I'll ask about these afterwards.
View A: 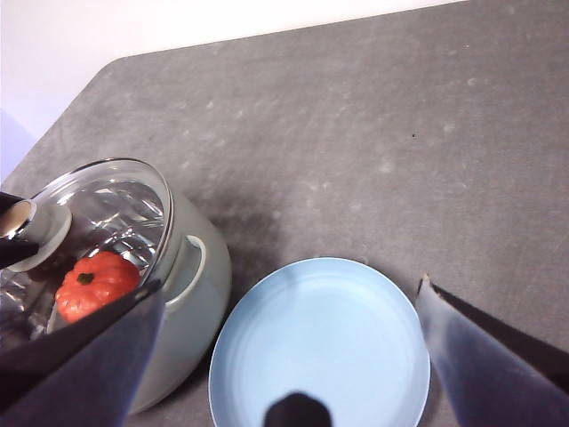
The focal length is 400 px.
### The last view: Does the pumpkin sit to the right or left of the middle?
Left.

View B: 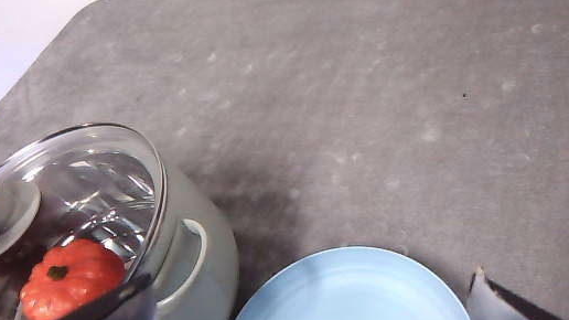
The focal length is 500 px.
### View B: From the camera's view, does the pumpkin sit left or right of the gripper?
Left.

